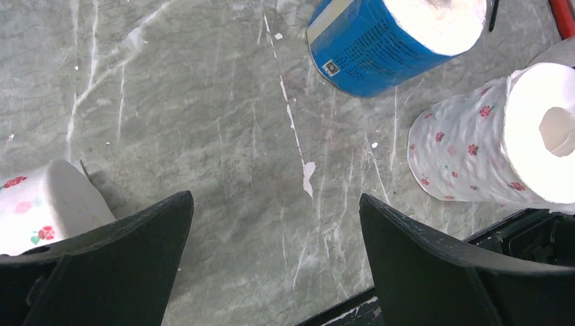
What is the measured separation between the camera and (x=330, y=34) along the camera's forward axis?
0.805 ft

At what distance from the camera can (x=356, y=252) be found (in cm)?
28.4

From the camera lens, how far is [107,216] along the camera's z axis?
0.185 m

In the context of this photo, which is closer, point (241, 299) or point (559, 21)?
point (241, 299)

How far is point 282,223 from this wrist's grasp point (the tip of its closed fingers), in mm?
114

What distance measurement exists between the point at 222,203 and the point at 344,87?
0.158 m

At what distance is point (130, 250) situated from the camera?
0.294 ft

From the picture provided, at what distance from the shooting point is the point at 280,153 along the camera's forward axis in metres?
0.262

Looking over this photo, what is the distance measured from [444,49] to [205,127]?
0.620ft

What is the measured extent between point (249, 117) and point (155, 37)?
97 mm

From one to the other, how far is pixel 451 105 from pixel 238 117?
196mm

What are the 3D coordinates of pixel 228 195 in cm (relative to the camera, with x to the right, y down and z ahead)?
(-4.8, 2.6, 24.2)

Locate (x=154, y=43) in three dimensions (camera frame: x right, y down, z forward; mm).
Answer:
(-105, -96, 230)

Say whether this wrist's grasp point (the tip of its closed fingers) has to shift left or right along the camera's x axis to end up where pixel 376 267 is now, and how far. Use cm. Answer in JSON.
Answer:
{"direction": "right", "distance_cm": 4.4}

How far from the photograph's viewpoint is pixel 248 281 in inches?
9.55

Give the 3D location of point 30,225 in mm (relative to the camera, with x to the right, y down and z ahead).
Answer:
(-99, 23, 112)

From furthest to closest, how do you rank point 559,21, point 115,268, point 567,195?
point 559,21
point 567,195
point 115,268

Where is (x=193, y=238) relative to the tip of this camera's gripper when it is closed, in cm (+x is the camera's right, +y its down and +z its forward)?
(-6.7, 4.0, 8.0)

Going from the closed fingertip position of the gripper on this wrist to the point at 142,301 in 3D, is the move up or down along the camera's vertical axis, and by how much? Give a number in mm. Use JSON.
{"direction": "down", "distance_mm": 28}

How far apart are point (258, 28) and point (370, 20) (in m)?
0.106

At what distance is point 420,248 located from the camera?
0.276 ft

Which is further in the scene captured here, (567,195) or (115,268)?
(567,195)

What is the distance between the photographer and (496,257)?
0.072 meters

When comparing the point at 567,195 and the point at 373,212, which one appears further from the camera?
the point at 567,195

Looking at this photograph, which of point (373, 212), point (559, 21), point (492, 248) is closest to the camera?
point (373, 212)

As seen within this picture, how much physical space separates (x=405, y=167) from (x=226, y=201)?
0.642ft

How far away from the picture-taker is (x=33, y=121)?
0.197 metres
